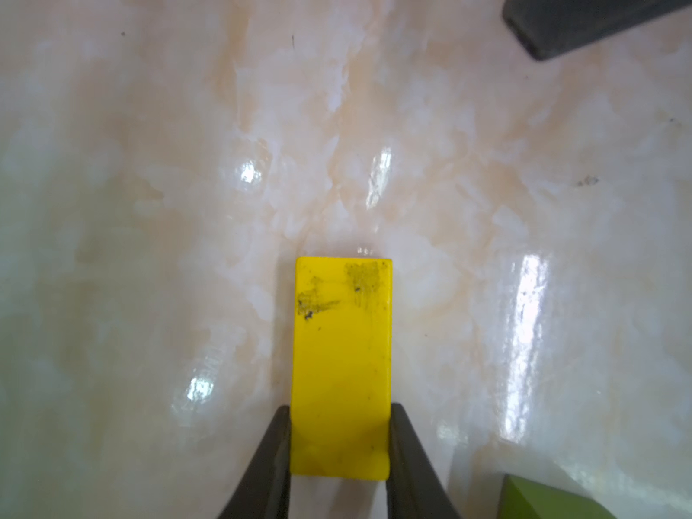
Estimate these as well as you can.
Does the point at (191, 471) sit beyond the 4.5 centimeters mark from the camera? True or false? true
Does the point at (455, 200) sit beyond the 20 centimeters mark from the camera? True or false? false
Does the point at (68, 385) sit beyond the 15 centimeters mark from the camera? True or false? false
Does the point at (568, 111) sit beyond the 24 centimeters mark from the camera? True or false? false
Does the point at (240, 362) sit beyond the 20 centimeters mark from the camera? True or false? false
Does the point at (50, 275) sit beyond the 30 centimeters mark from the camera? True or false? false
